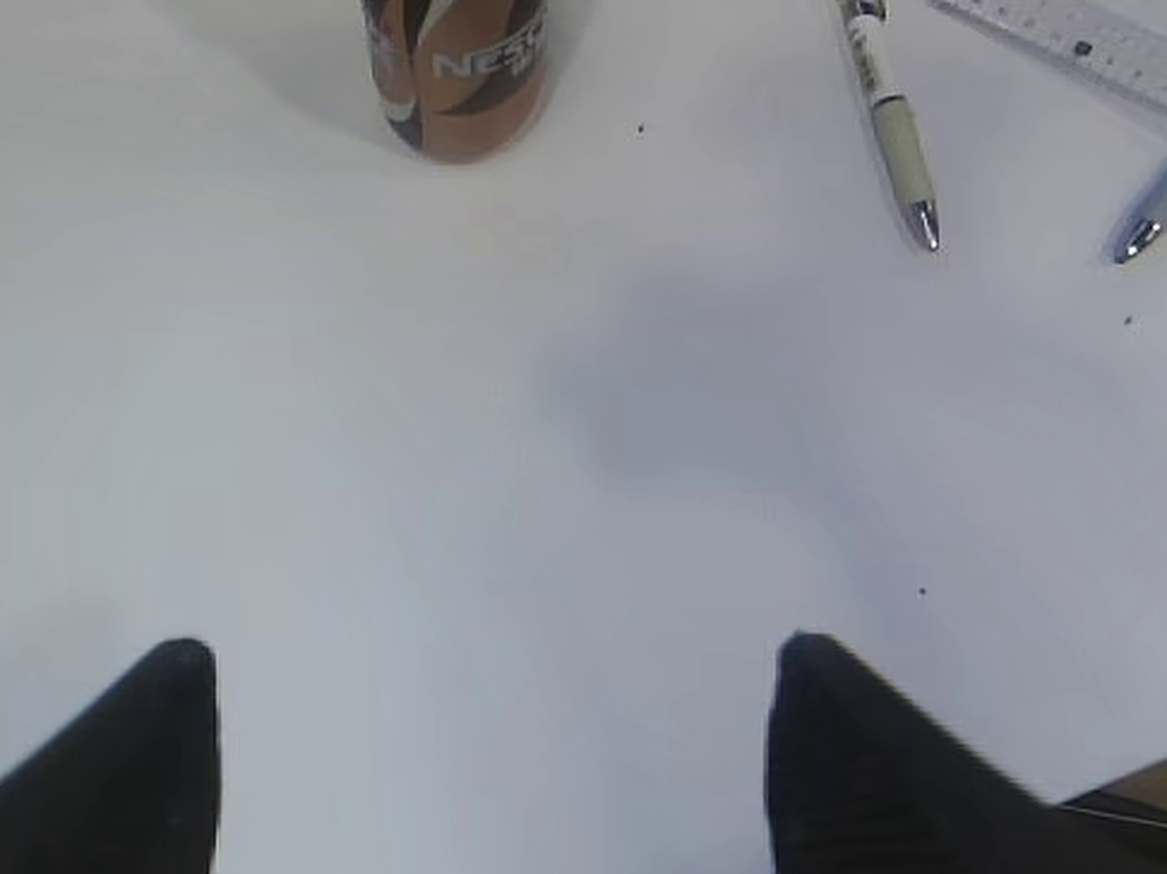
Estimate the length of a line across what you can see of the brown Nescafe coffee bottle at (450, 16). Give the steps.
True size: about 5.2 cm
Edges: (366, 16), (546, 16)
Size in pixels = 546 - 366 = 180 px
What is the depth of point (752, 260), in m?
0.401
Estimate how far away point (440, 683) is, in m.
0.363
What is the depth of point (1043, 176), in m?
0.408
